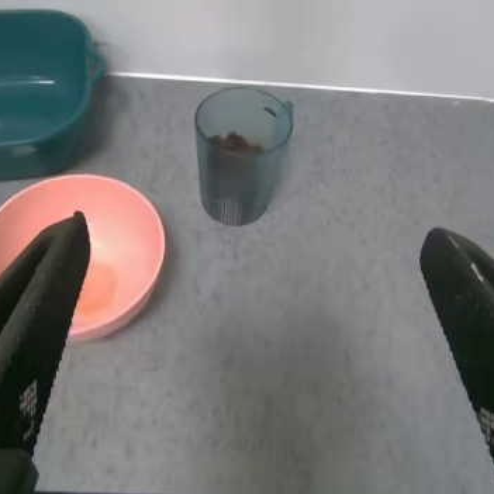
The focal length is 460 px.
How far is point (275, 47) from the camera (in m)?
0.539
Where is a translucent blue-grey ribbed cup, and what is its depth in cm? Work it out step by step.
Pixel: (242, 118)
Endpoints: (244, 87), (244, 224)
Apparent span = 224 - 87 = 137 px
True span ~ 12.6 cm
Depth = focal length * true span / apparent span = 460 * 12.6 / 137 = 42.3 cm
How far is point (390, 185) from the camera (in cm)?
49.8
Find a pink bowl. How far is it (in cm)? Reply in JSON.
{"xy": [121, 213], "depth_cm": 40.8}
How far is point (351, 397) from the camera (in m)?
0.374
